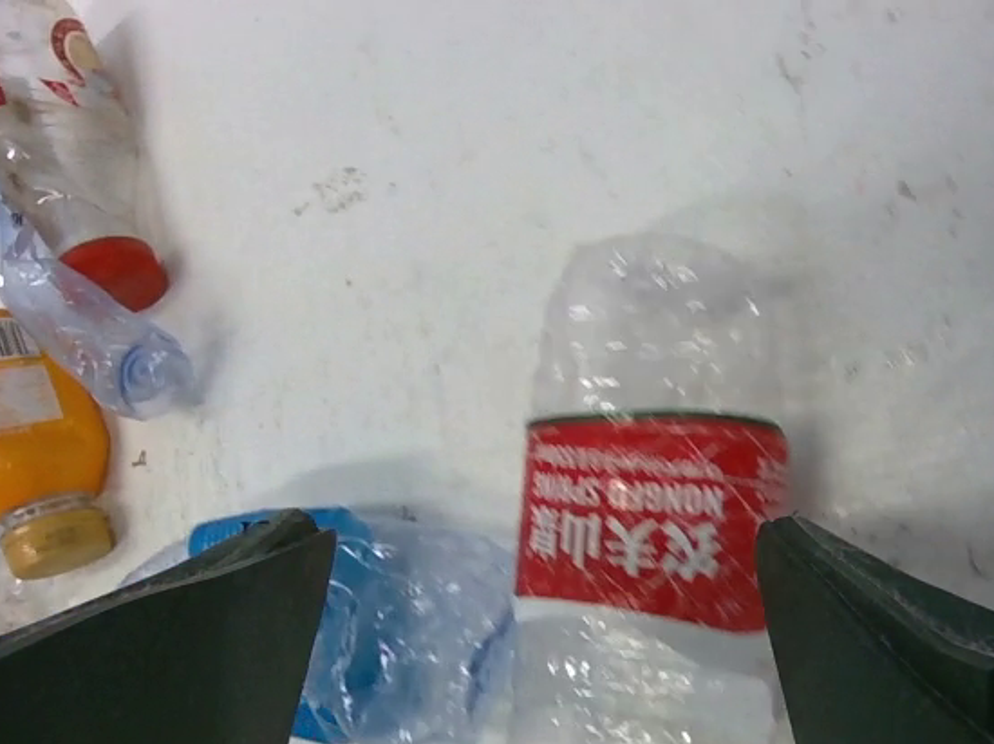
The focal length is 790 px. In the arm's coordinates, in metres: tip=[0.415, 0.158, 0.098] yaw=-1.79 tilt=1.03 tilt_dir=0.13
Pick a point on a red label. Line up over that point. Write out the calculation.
Red label: pixel (655, 492)
Going straight down, the gripper lands at: (624, 520)
Offset right in the picture ≈ 0.007 m
Offset up in the picture ≈ 0.007 m
Picture right, in the arm's axes = (cos(yaw), sin(yaw)) = (cos(-1.79), sin(-1.79)) = (-0.217, -0.976)
Picture up, in the arm's axes = (-sin(yaw), cos(yaw)) = (0.976, -0.217)
Move = offset right * picture right + offset up * picture up = 0.007 * (-0.217, -0.976) + 0.007 * (0.976, -0.217) = (0.005, -0.008) m
Target = tip + move = (0.415, 0.158) + (0.005, -0.008) = (0.420, 0.150) m
Distance to move = sqrt(0.005^2 + (-0.008)^2) = 0.009 m
Lined up already (within 0.02 m)? 0.009 < 0.02, so yes
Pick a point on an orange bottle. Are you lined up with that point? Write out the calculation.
Orange bottle: pixel (22, 419)
Going straight down, the gripper lands at: (624, 520)
Offset right in the picture ≈ -0.289 m
Offset up in the picture ≈ 0.036 m
Picture right, in the arm's axes = (cos(yaw), sin(yaw)) = (cos(-1.79), sin(-1.79)) = (-0.217, -0.976)
Picture up, in the arm's axes = (-sin(yaw), cos(yaw)) = (0.976, -0.217)
Move = offset right * picture right + offset up * picture up = -0.289 * (-0.217, -0.976) + 0.036 * (0.976, -0.217) = (0.098, 0.274) m
Target = tip + move = (0.415, 0.158) + (0.098, 0.274) = (0.513, 0.432) m
Distance to move = sqrt(0.098^2 + 0.274^2) = 0.291 m
Lined up (within 0.02 m)? 0.291 >= 0.02, so no
